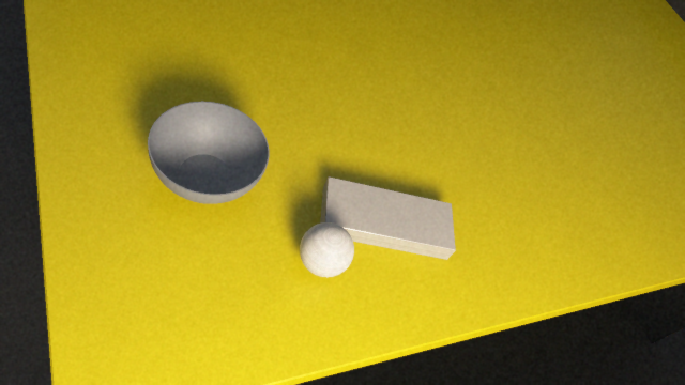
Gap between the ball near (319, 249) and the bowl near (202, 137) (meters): 0.085 meters
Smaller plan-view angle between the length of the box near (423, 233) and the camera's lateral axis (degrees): 3°
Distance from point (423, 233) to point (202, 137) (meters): 0.323 meters
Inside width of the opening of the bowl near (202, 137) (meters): 0.143 meters
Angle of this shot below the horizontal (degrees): 51°
